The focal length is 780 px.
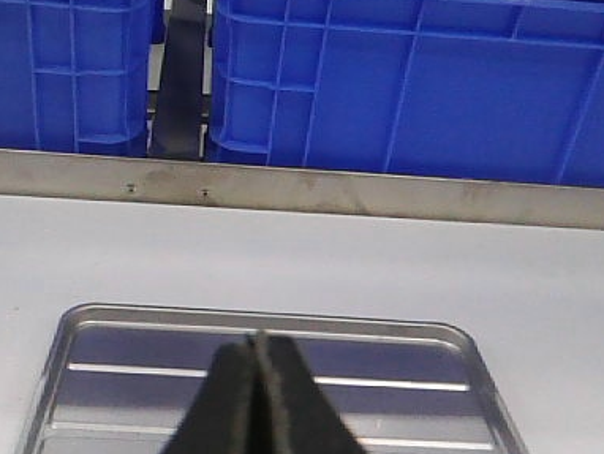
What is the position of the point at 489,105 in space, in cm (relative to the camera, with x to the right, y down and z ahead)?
(13.7, -9.0, 58.4)

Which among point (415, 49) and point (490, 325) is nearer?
point (490, 325)

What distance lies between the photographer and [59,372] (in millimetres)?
404

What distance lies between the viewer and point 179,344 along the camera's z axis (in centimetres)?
44.2

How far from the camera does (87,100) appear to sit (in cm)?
55.9

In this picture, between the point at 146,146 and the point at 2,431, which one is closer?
the point at 2,431

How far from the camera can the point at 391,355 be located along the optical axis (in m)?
0.457

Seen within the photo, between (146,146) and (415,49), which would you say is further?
(146,146)

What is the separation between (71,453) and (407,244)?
30.4 cm

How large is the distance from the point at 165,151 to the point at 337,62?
0.148 m

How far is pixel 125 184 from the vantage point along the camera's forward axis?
590mm

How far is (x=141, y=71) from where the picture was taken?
575 mm

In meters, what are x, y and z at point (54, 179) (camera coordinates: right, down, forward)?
(-0.188, -0.036, 0.581)

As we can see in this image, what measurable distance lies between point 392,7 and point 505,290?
0.676 feet

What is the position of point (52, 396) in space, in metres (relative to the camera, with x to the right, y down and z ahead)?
(-0.125, 0.085, 0.389)

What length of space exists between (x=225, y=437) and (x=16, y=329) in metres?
0.385

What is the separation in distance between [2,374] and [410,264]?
28.4 cm

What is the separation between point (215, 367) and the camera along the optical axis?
0.336 ft

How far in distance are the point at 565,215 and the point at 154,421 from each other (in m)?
0.391

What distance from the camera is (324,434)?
8.7 centimetres

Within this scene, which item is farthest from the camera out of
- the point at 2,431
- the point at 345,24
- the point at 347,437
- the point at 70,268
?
the point at 345,24

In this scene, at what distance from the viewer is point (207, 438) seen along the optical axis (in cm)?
8.6

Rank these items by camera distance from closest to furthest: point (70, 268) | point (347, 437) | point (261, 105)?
point (347, 437) → point (70, 268) → point (261, 105)
